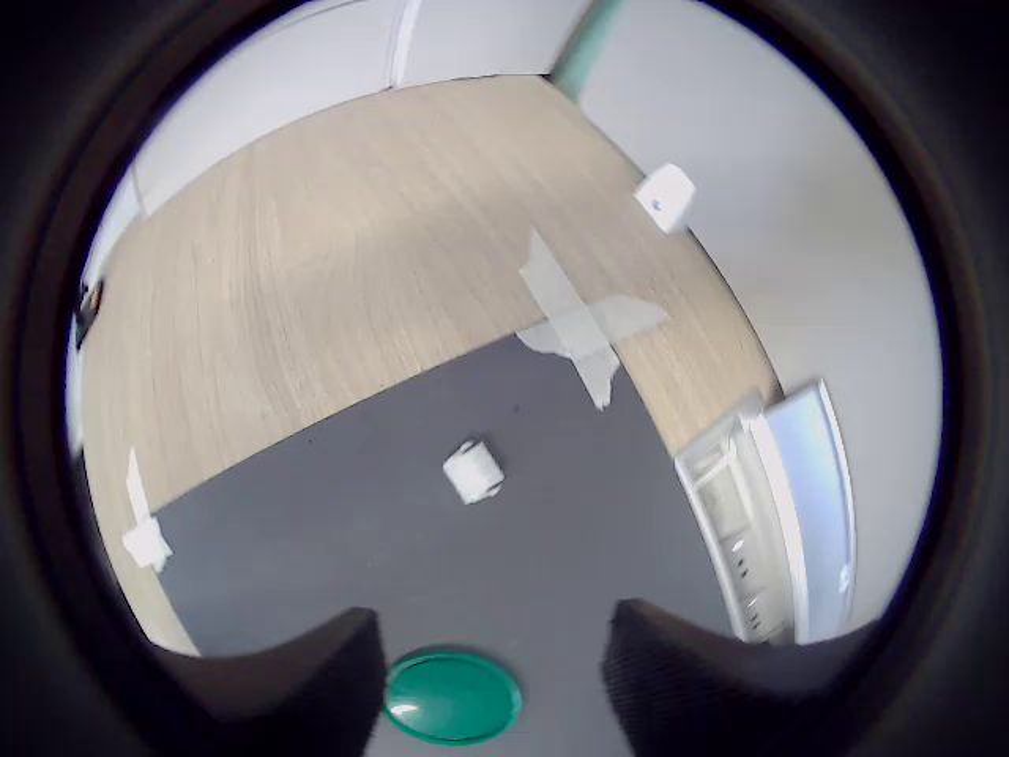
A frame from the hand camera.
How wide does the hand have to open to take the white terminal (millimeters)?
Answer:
The white terminal: about 27 millimetres.
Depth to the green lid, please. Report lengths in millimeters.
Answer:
The camera is 197 millimetres from the green lid.
